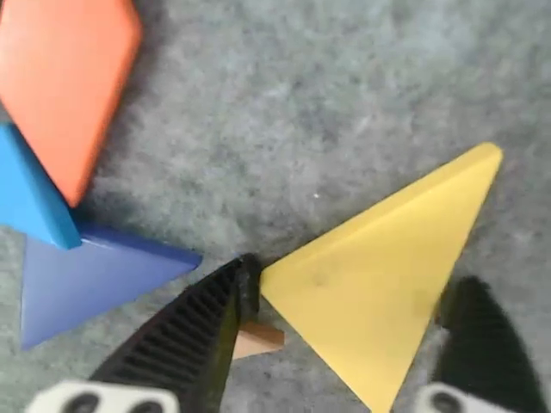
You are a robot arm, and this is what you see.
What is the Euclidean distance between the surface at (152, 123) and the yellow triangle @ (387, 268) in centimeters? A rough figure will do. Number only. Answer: 7
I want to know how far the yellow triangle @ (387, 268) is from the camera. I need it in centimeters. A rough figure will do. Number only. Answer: 10
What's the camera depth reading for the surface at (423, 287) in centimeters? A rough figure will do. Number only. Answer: 11
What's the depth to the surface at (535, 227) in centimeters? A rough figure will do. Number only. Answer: 10
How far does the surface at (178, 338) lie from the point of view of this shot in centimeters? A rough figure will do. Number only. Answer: 9
